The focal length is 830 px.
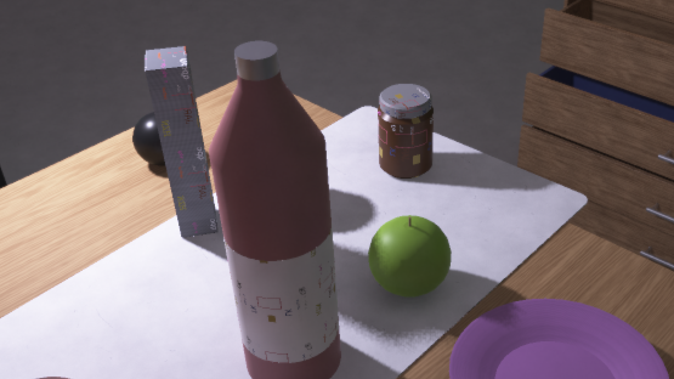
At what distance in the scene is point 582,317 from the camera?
770 mm

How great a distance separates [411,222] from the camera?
79.6 cm

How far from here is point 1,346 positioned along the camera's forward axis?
804 mm

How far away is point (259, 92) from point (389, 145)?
15.72 inches

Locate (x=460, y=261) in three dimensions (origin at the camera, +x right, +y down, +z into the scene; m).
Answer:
(0.131, 0.076, 0.867)

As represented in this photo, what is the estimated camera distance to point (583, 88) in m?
2.03

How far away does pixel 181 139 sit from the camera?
0.86m

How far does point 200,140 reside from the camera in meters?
0.86

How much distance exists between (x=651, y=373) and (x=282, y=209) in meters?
0.36

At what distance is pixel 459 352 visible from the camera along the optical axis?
73.8 cm

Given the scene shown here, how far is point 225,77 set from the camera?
283.1 cm

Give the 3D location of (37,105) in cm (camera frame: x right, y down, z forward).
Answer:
(-95.1, -26.6, 272.9)
